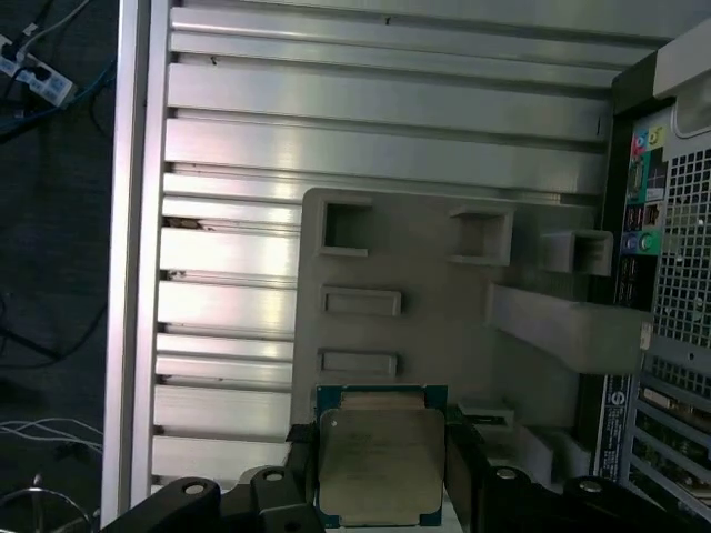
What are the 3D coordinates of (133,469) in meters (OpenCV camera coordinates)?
(-0.169, 0.151, 0.332)

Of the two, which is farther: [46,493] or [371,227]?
[46,493]

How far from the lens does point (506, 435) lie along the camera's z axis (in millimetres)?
328

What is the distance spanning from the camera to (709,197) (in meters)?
0.243

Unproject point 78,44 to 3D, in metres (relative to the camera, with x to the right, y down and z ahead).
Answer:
(-0.701, -0.574, 1.098)

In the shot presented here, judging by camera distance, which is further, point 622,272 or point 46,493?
point 46,493

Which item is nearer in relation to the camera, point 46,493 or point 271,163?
point 271,163

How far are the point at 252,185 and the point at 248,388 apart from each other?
0.152 m

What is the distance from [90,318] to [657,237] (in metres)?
1.240

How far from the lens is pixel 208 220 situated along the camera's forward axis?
0.325 m

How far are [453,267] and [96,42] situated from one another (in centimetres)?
120.9

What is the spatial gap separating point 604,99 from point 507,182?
0.096m

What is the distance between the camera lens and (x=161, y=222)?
32.5cm

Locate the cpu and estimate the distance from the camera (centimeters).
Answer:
(378,472), 14.3 centimeters

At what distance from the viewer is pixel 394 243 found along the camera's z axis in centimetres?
32.2

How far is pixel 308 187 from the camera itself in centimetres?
32.5

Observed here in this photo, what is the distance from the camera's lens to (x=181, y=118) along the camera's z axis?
32.1 cm

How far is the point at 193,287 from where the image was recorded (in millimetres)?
327
